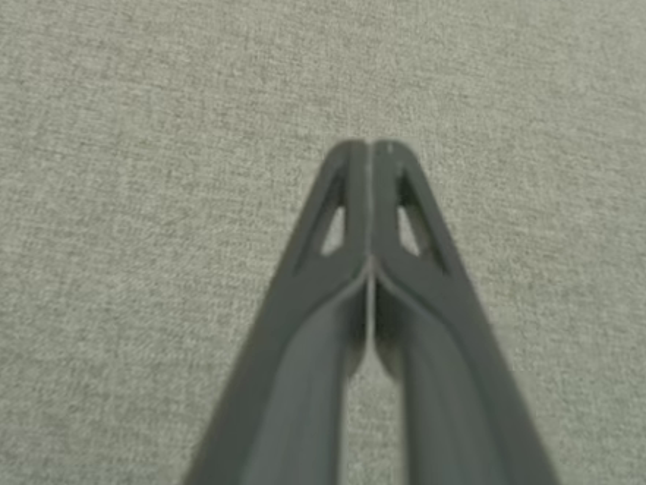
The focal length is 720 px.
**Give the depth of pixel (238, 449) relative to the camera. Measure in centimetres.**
approximately 6.2 centimetres

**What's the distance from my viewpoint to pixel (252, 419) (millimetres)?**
approximately 64 millimetres

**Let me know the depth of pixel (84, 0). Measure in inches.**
approximately 8.3 inches

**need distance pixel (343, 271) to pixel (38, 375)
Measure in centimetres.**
approximately 10.0 centimetres

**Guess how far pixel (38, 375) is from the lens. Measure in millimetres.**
approximately 154 millimetres

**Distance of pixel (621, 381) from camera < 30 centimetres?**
yes

